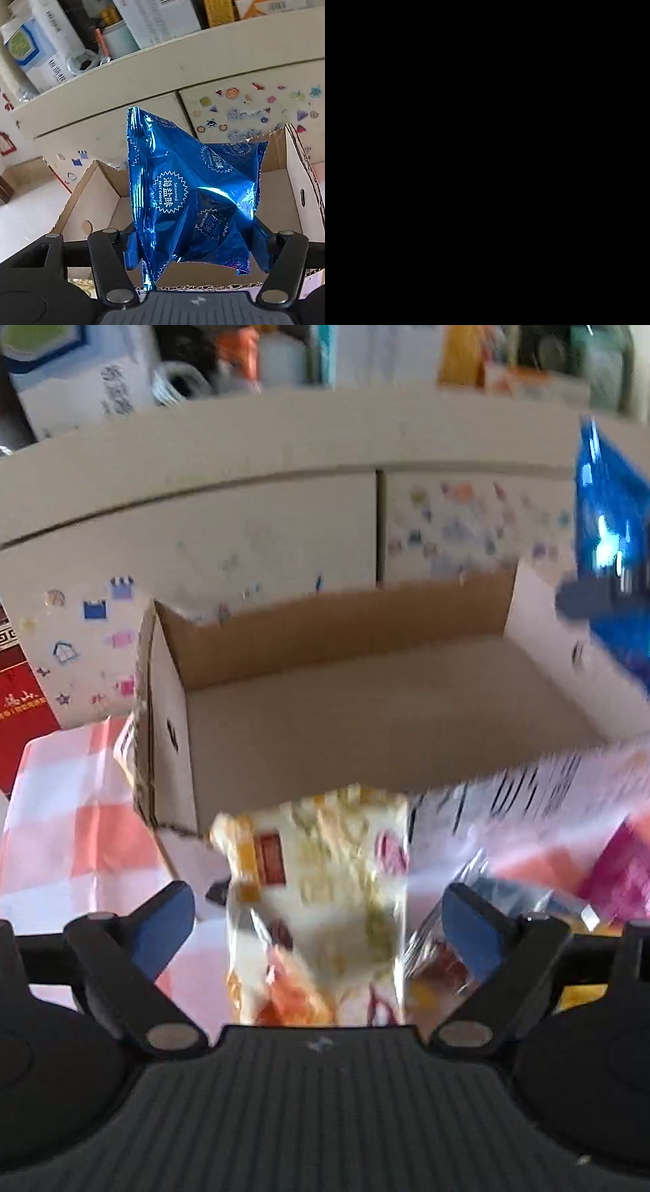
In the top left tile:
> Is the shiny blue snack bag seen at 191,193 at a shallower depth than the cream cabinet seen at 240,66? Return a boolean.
true
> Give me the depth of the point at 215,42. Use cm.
Somewhere near 25 cm.
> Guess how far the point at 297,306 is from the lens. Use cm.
The camera is 5 cm from the point at 297,306.
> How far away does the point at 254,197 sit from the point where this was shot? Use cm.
It's about 12 cm away.
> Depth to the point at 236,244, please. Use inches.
It's 5 in away.
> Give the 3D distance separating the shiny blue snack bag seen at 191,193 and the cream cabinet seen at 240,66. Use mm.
About 197 mm apart.
